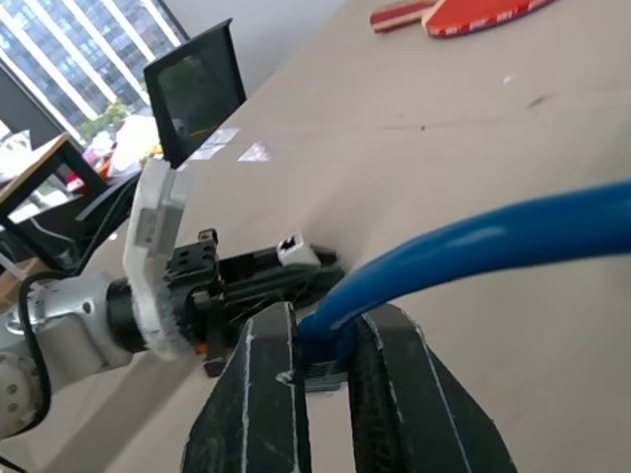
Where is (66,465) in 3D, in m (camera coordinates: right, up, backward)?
(-0.158, -0.146, -0.316)

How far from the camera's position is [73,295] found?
0.298 m

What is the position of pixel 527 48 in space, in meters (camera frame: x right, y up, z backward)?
(0.150, 0.133, -0.395)

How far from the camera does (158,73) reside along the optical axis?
1.148m

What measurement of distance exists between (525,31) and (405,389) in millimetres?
417

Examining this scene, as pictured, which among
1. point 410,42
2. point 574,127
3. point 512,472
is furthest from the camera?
point 410,42

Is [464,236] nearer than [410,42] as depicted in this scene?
Yes

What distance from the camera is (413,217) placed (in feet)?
1.041

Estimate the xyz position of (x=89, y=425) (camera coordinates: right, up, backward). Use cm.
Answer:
(-15.2, -12.7, -33.8)

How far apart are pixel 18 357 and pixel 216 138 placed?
1.479ft

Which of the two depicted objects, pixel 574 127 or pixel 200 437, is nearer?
pixel 200 437

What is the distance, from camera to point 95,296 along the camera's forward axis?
0.296 meters

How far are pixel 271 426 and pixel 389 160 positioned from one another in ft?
1.106

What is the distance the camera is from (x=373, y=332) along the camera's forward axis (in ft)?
0.260

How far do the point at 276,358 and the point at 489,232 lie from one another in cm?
3.3

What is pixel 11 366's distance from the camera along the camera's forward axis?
0.896 ft

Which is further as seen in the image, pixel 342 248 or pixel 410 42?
pixel 410 42

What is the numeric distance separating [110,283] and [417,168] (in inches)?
8.19

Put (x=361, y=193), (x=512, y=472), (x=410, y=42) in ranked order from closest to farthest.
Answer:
(x=512, y=472) < (x=361, y=193) < (x=410, y=42)

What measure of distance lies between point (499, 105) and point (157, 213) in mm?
230

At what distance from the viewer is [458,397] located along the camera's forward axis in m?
0.069

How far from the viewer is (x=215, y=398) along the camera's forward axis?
0.069 metres

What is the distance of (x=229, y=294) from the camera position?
0.303 metres
